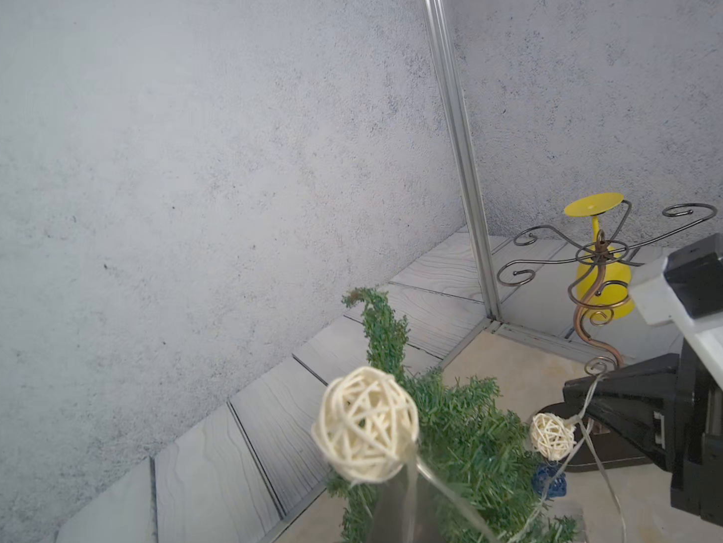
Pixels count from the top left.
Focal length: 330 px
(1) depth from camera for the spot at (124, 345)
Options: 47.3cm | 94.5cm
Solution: 47.3cm
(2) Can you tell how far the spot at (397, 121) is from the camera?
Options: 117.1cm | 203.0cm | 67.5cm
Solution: 67.5cm
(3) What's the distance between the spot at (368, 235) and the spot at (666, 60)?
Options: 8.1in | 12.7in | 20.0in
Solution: 20.0in
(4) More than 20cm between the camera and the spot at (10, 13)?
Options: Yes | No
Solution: Yes
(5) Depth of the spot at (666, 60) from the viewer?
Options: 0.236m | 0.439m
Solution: 0.439m
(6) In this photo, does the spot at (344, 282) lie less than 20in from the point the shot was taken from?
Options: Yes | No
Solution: No
